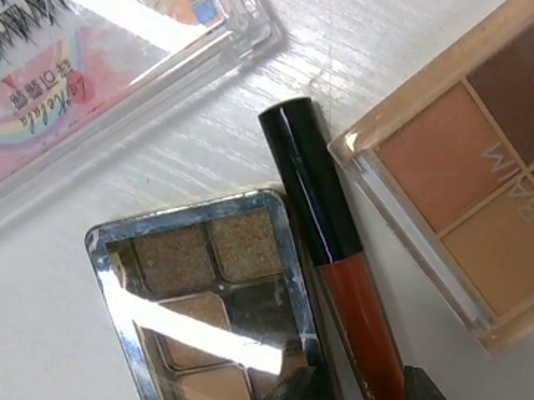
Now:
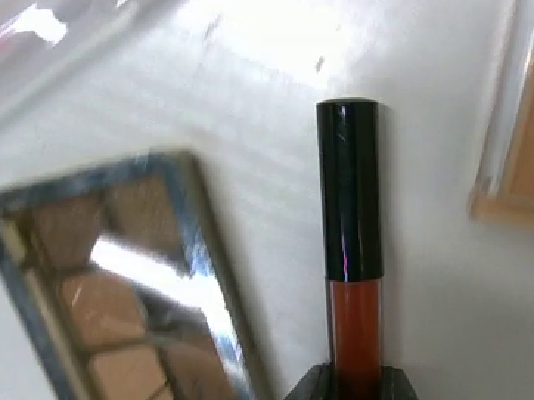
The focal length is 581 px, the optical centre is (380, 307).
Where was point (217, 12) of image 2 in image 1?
[323, 65]
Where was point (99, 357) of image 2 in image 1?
[186, 379]
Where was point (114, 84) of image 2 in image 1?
[222, 127]
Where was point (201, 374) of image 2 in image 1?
hidden
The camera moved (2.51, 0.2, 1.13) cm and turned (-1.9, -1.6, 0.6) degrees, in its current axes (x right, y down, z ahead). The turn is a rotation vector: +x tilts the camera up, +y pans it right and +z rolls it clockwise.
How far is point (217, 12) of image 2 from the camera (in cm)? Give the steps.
Match in image 1: (323, 65)
Lens distortion: small
With the camera's turn undone = (323, 65) rotated by (1.9, 1.6, -0.6) degrees = (336, 43)
Disparity in x = 336 − 217 = 119 px
Pixels from centre = 336 − 380 = -44 px
Depth = (focal length × move right − pixels from centre × move ahead) ÷ disparity = (581 × 2.51 − (-44) × 1.13) ÷ 119 = (1458.31 − (-49.72)) ÷ 119 = 1508.03 ÷ 119 = 12.7 cm
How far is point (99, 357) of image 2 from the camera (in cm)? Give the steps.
Match in image 1: (186, 379)
Lens distortion: small
With the camera's turn undone = (186, 379) rotated by (1.9, 1.6, -0.6) degrees = (205, 361)
Disparity in x = 205 − 99 = 106 px
Pixels from centre = 205 − 380 = -175 px
Depth = (focal length × move right − pixels from centre × move ahead) ÷ disparity = (581 × 2.51 − (-175) × 1.13) ÷ 106 = (1458.31 − (-197.75)) ÷ 106 = 1656.06 ÷ 106 = 15.6 cm
